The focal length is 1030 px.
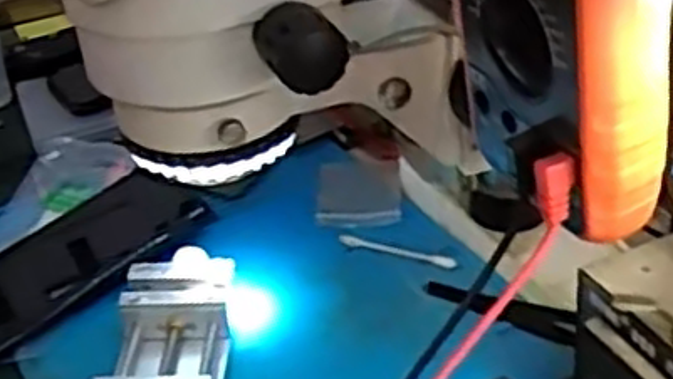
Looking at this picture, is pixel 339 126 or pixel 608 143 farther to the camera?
pixel 339 126

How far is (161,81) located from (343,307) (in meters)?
0.188

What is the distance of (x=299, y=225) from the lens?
635mm

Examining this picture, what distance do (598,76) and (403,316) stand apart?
23.6 cm

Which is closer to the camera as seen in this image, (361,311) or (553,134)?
(553,134)

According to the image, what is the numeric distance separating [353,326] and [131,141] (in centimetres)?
16.2

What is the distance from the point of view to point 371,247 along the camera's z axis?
607 millimetres

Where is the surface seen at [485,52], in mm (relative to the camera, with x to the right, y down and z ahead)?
(57, -53, 398)

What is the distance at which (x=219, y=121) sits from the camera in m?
0.448

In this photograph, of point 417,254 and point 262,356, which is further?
point 417,254

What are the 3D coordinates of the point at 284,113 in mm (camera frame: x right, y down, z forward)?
(-24, -35, 466)

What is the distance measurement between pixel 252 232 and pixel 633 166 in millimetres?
316

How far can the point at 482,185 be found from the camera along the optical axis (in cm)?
56.3

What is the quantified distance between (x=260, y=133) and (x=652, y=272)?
17.7cm

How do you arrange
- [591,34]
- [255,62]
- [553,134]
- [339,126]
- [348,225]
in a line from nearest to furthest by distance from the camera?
[591,34] < [553,134] < [255,62] < [348,225] < [339,126]

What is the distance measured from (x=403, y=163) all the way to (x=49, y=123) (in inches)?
10.44

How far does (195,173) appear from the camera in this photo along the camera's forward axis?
47.0cm

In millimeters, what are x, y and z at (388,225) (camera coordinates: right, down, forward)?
(31, 21, 620)

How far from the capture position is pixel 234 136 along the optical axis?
457mm

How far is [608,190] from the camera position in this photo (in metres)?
0.359

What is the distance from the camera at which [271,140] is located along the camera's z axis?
0.476 m

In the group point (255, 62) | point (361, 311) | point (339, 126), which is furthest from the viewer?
point (339, 126)

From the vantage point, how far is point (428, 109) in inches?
19.78
